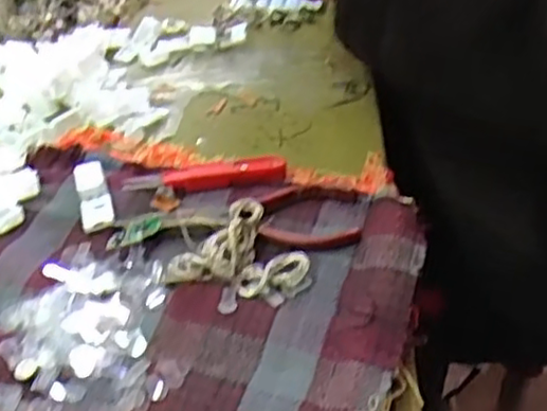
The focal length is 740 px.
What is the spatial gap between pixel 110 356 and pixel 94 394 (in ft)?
0.079

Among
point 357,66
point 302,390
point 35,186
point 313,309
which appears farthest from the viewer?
point 357,66

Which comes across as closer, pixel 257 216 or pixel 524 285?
pixel 257 216

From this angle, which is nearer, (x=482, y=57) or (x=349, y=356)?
(x=349, y=356)

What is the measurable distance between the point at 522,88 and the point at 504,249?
0.527 ft

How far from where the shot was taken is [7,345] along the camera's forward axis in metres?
0.396

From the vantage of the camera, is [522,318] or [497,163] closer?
[497,163]

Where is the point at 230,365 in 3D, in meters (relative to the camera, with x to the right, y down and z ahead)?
(-0.023, 0.083, 0.382)

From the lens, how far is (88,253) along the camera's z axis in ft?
1.488

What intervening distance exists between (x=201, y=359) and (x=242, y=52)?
0.381 meters

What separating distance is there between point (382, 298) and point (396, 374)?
44 mm

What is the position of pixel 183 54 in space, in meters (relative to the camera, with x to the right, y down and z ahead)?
(-0.085, -0.143, 0.697)

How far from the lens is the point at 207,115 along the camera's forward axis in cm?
60.5

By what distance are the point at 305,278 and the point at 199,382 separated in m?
0.086

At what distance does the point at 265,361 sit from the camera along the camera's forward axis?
381 millimetres

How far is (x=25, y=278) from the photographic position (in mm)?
439

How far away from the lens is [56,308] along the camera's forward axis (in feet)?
1.358

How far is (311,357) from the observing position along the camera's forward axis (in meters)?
0.381

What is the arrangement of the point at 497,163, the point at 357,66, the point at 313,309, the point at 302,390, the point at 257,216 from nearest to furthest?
the point at 302,390, the point at 313,309, the point at 257,216, the point at 497,163, the point at 357,66

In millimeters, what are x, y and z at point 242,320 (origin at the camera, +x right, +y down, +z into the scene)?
(-17, 62, 401)

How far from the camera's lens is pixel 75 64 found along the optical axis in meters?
0.606

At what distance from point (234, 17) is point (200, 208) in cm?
32.9

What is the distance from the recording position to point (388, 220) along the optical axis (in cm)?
45.2
